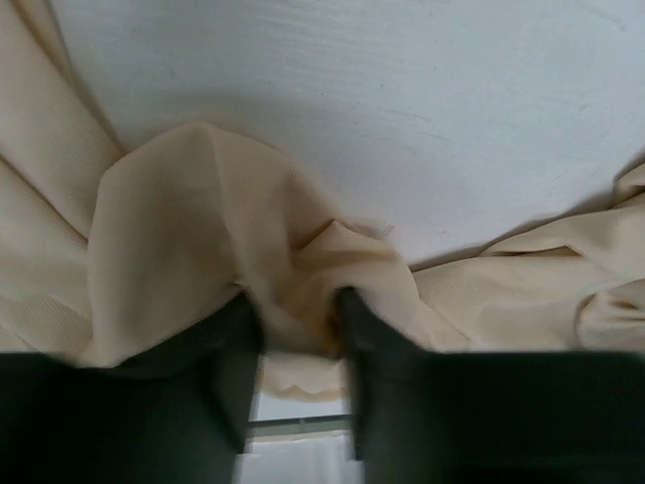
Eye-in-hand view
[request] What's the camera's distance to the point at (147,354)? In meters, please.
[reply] 0.081
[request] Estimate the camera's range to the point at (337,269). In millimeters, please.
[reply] 134
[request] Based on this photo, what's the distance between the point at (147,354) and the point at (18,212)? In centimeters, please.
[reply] 7.2
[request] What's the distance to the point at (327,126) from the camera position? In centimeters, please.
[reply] 11.9
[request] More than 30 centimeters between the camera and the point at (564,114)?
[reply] no
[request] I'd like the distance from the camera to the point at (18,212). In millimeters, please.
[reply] 116
